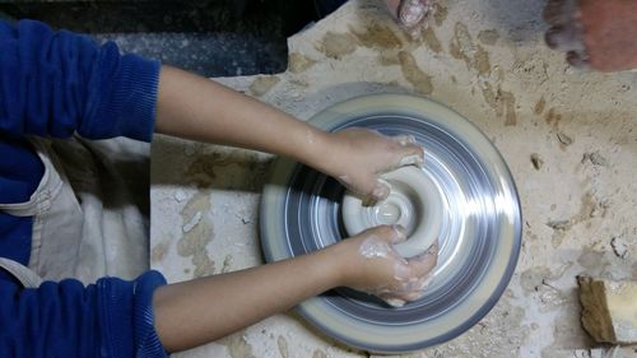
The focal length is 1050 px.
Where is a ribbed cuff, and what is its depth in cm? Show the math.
Location: (124, 96)
Opposite edges: (120, 135), (128, 55)
Apparent size = √((128 − 120)² + (135 − 55)²) = 80 px
Real size ≈ 8.9 cm
Depth = focal length × real size / apparent size = 1050 × 8.9 / 80 = 116.8 cm
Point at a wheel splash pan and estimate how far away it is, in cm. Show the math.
Location: (459, 240)
Opposite edges: (260, 209), (520, 240)
Apparent size = √((520 − 260)² + (240 − 209)²) = 262 px
Real size ≈ 31.3 cm
Depth = focal length × real size / apparent size = 1050 × 31.3 / 262 = 125.4 cm
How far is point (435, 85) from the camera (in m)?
1.322
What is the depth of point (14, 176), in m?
1.219
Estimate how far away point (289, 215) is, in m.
1.253
